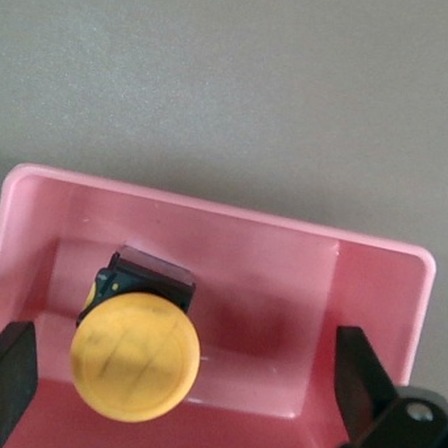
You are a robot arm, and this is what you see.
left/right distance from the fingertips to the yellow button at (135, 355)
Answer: 1.5 centimeters left
